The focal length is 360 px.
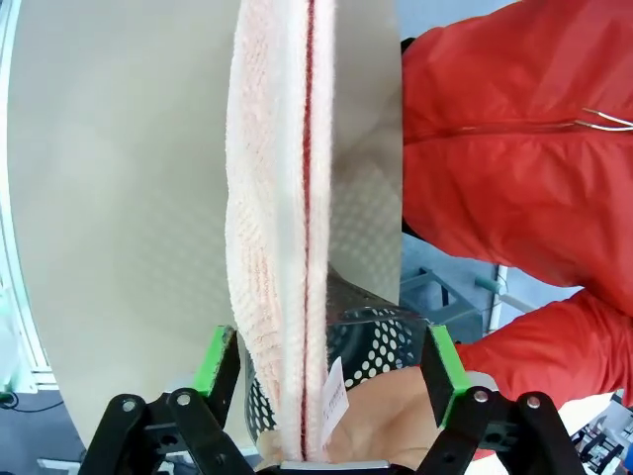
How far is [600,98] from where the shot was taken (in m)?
0.227

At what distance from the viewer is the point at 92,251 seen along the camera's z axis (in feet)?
1.431

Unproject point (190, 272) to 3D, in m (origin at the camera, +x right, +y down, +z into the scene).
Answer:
(-0.180, 0.040, 0.486)

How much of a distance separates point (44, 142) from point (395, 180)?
0.530 metres

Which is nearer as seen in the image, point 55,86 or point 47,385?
point 55,86

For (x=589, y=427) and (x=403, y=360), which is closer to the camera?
(x=403, y=360)

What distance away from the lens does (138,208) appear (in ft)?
1.459

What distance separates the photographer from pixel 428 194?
0.509 meters

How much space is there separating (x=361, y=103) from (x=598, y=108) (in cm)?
33.9

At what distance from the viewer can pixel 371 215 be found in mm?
546

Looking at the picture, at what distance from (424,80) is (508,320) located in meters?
1.912

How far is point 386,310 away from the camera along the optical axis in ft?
1.172

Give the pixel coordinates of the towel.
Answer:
(283, 227)

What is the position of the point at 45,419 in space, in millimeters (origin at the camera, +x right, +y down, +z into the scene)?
(-1436, 919, 1322)

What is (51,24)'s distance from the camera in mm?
338

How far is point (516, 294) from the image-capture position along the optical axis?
1.842m

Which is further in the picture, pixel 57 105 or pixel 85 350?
pixel 85 350

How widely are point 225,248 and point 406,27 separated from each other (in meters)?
1.419
